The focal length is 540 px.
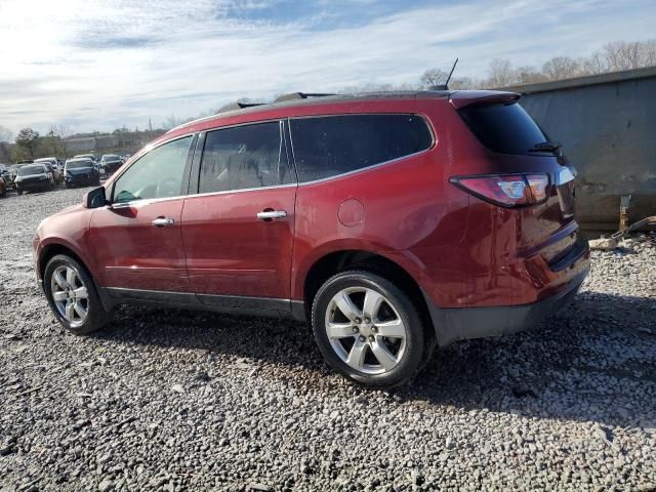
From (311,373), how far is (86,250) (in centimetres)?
242

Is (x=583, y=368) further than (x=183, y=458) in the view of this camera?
Yes

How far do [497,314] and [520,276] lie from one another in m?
0.25

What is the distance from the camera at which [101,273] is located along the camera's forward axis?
4.79 metres

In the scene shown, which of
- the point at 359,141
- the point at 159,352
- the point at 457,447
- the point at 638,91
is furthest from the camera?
the point at 638,91

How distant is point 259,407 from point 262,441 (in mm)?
385

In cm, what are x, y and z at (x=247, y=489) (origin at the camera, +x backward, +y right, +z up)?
(-268, -40, -120)

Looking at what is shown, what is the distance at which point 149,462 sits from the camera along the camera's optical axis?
9.70 feet

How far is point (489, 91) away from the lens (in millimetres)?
3523

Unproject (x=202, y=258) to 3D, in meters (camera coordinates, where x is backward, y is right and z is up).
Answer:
(-4.11, -0.95, -0.10)

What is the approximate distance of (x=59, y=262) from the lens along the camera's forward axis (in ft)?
16.6

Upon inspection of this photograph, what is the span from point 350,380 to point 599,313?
2.27 m

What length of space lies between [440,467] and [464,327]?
2.66ft

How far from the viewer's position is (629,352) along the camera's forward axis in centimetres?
374

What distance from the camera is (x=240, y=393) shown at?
366 cm

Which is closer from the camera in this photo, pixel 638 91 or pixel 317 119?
pixel 317 119

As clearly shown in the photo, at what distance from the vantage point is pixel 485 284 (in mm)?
3035

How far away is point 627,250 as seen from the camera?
596 centimetres

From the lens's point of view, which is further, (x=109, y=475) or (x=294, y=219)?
(x=294, y=219)

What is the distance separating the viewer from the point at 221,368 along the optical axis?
13.3 feet

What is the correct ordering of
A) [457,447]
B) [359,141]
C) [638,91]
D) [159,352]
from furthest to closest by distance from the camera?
[638,91] > [159,352] > [359,141] > [457,447]

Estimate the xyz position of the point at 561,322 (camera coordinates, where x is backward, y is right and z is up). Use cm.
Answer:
(-430, 185, -61)

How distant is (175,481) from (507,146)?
2.60 m
